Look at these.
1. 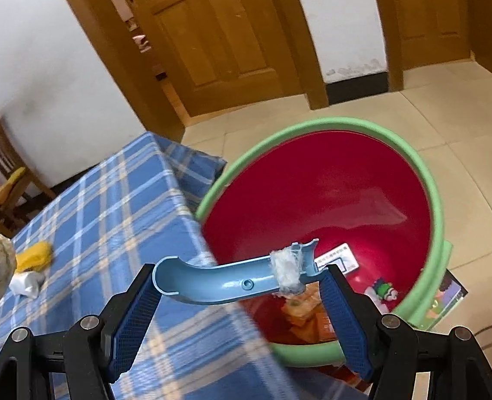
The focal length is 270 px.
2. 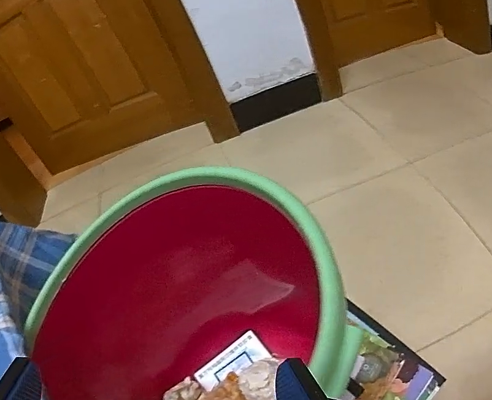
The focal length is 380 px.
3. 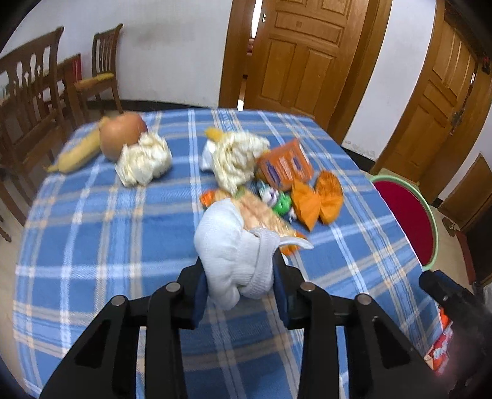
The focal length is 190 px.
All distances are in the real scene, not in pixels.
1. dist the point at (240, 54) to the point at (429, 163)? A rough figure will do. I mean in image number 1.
1111 mm
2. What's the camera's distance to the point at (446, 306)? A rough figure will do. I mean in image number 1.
314 mm
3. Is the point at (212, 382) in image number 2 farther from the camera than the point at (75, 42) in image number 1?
no
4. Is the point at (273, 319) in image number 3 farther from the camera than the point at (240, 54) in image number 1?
no
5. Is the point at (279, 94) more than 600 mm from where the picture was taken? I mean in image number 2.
yes
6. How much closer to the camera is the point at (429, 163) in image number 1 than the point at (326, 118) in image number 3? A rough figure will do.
540 mm
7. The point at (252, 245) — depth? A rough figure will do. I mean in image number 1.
366 mm
